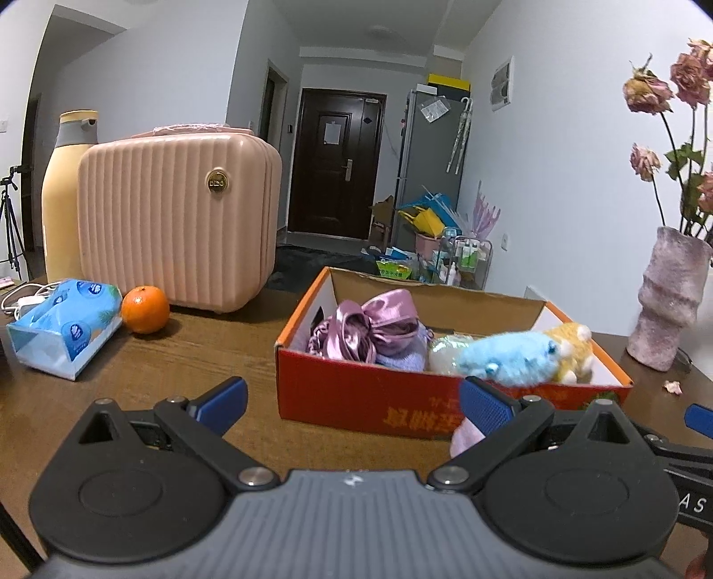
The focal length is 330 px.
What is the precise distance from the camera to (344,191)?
456.0cm

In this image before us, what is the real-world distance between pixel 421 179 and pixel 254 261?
2656mm

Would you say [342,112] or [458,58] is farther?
[342,112]

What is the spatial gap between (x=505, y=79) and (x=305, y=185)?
11.004 feet

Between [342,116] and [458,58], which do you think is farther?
[342,116]

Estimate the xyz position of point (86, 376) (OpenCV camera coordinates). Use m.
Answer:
(-0.275, 0.080, 0.252)

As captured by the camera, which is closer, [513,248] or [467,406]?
[467,406]

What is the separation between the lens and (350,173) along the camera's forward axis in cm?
446.0

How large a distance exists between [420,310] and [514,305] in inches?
5.49

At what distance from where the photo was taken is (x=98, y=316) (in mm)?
284

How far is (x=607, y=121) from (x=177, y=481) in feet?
4.346

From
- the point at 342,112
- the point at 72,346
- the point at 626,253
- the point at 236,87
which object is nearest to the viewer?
the point at 72,346

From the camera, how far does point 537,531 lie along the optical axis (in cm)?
3.8

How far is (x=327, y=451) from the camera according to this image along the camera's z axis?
23.6 centimetres

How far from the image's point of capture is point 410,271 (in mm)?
2630

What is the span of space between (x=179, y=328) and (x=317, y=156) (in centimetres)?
450.0

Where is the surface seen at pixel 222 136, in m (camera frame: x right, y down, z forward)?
(-0.154, -0.187, 0.333)

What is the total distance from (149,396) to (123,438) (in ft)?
0.780

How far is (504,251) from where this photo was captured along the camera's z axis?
1.724 meters

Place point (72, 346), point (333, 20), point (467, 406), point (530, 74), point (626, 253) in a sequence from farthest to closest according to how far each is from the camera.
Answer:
point (333, 20) > point (530, 74) > point (626, 253) > point (72, 346) > point (467, 406)

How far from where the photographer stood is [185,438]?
0.231ft

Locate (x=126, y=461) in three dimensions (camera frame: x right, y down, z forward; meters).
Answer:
(-0.049, 0.035, 0.053)

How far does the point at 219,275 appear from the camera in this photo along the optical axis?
389 mm
